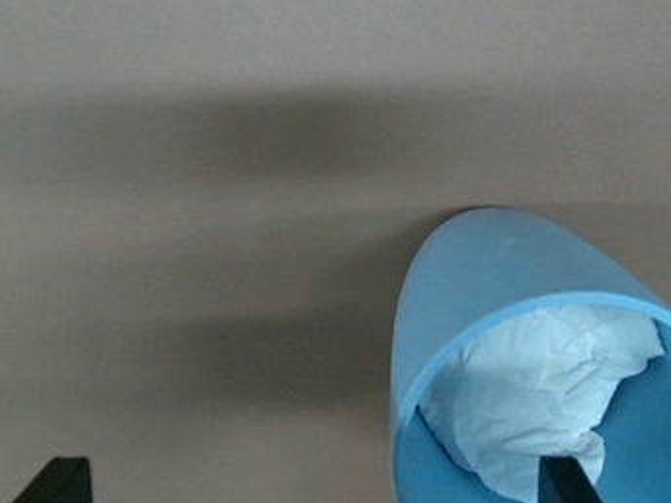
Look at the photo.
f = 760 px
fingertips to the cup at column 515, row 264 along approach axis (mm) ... 24
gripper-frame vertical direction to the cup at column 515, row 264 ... up
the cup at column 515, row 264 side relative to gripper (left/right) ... right
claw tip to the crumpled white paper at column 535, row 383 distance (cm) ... 7.0
